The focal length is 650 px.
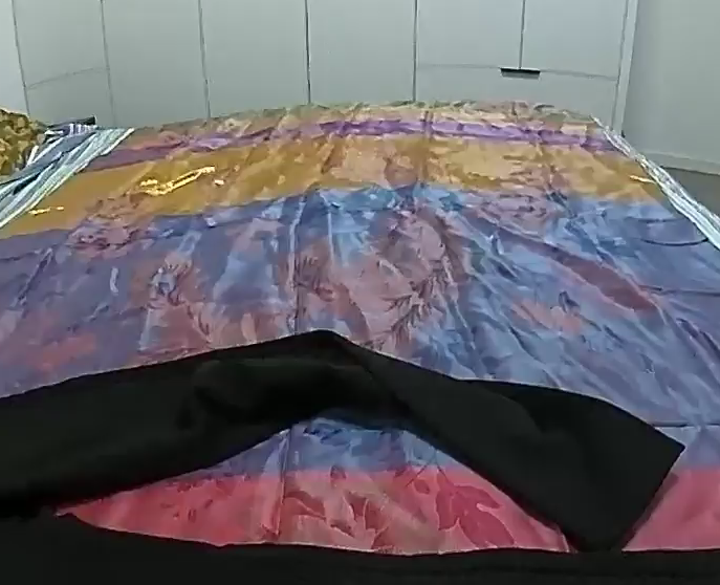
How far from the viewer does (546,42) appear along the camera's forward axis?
2.24m

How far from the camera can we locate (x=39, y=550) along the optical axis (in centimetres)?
42.4

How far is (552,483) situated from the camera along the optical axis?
0.46 metres

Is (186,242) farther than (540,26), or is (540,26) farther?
(540,26)

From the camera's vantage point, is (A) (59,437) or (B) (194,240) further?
(B) (194,240)

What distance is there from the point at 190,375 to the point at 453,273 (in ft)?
1.10

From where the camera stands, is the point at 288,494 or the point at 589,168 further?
the point at 589,168

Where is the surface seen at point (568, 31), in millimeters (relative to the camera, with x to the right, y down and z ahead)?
(720, -1023, 2205)

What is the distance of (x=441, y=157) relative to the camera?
123.4cm

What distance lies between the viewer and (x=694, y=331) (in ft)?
2.11

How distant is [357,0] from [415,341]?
1.92 m

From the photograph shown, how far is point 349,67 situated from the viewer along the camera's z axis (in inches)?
91.59

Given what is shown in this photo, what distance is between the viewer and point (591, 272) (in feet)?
2.53

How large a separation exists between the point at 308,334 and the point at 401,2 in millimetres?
1938

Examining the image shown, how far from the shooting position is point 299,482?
0.49 m

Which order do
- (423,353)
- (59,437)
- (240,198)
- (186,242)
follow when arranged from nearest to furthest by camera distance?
(59,437) < (423,353) < (186,242) < (240,198)

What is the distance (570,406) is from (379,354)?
7.10 inches

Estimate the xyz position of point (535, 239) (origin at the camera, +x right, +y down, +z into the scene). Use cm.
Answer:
(23.4, -7.9, 86.5)

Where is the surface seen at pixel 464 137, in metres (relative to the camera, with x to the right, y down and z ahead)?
(0.216, -0.347, 1.380)

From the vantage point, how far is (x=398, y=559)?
0.40m

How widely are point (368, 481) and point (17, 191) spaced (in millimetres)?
1206

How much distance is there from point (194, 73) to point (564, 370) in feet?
7.07

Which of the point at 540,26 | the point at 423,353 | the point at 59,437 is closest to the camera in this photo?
the point at 59,437
